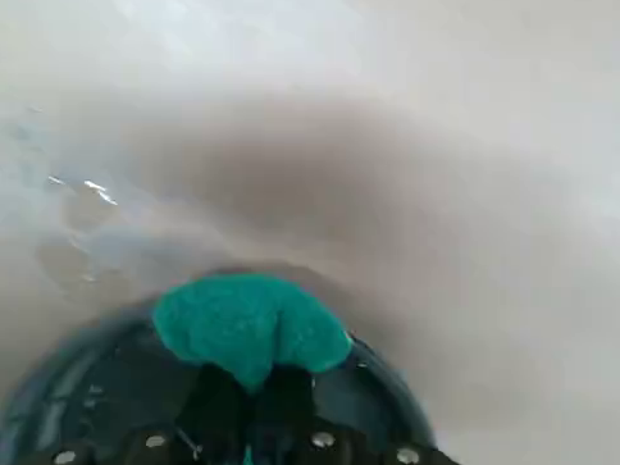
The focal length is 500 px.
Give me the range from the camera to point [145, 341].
18.7 centimetres
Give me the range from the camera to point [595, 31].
17.1 centimetres
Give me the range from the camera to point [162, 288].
18.3 centimetres
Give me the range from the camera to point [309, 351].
13.9 centimetres
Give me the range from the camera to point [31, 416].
18.8 centimetres
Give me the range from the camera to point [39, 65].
15.8 centimetres
